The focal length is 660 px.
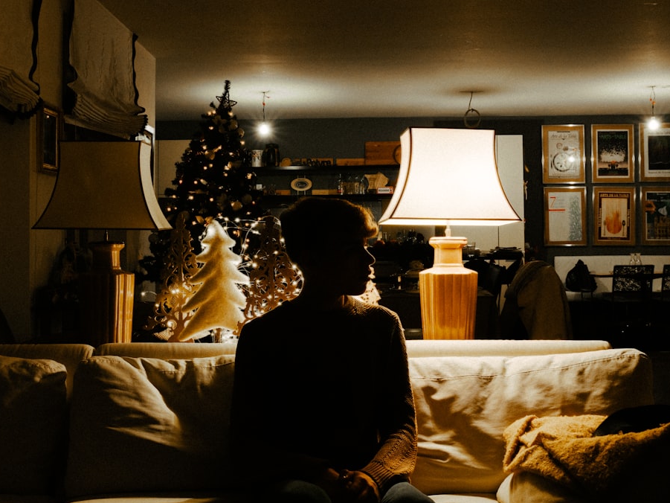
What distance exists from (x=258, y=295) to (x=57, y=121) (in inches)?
89.8

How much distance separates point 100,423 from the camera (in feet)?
5.54

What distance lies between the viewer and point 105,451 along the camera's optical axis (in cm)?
167

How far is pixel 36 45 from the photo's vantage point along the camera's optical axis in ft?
11.1

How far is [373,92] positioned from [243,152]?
1643 millimetres

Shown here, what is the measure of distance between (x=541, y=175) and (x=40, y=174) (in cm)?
632

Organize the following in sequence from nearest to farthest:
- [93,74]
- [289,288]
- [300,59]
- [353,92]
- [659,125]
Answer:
[289,288], [93,74], [300,59], [353,92], [659,125]

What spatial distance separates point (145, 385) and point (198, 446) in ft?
0.72

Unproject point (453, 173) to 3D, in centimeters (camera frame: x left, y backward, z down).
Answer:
(-38, -212, -25)

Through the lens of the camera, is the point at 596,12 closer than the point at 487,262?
Yes

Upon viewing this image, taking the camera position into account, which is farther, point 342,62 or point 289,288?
point 342,62

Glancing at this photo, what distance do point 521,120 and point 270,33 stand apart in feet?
14.9

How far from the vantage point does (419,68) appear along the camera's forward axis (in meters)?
5.84

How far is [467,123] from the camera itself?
824cm

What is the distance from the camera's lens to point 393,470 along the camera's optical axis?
56.6 inches

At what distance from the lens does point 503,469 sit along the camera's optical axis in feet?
5.58

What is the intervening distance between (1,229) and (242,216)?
9.38 feet

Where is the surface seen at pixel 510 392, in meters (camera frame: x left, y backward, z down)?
(-0.47, -1.77, 0.38)

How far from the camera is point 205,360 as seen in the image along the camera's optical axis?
1.84m

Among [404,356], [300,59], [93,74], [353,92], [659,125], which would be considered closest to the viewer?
[404,356]

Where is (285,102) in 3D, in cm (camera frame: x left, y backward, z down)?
(56, -734, -167)

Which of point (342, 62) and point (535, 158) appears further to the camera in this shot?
point (535, 158)

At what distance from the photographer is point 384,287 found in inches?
232
